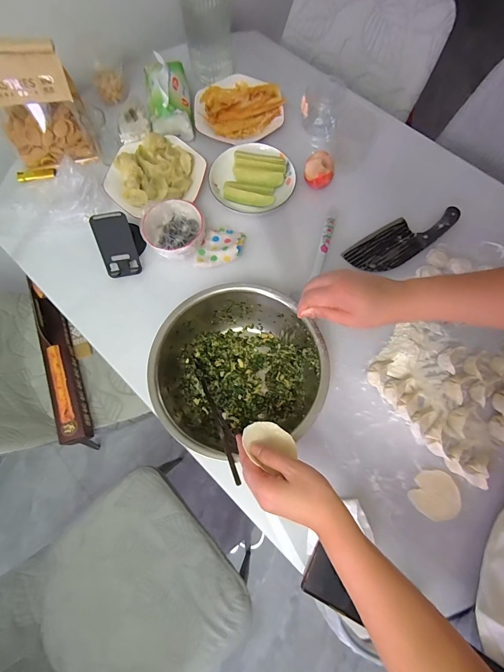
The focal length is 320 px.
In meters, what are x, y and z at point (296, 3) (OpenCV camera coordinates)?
(0.118, -0.878, 0.842)

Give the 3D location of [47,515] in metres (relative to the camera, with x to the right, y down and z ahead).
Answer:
(-0.820, 0.721, 1.281)

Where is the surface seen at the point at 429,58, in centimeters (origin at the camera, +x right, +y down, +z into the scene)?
(40.5, -63.5, 73.0)

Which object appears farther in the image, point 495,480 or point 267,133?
point 267,133

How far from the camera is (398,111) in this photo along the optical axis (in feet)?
2.629

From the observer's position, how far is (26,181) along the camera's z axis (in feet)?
2.369

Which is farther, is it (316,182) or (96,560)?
(96,560)

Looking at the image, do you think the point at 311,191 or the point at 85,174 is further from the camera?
the point at 311,191

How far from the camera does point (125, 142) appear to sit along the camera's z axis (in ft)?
2.364

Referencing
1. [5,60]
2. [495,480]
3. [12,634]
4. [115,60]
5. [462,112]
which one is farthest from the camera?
[115,60]

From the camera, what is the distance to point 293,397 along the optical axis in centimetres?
55.1

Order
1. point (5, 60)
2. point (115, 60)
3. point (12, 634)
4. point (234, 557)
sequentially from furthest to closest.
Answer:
point (234, 557)
point (115, 60)
point (12, 634)
point (5, 60)

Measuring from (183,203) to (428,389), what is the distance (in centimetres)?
57.3

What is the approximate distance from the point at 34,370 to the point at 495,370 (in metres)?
1.083

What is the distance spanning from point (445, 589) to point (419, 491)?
154 millimetres

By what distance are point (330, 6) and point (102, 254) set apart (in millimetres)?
860

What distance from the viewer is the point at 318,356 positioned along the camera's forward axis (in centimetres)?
49.5

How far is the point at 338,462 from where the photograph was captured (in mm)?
535

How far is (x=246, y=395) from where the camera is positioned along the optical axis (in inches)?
21.89

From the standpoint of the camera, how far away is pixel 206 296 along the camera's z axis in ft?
1.722

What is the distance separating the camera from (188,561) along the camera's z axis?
0.752 meters

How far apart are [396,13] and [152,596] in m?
1.439

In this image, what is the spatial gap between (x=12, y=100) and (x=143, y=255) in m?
0.381
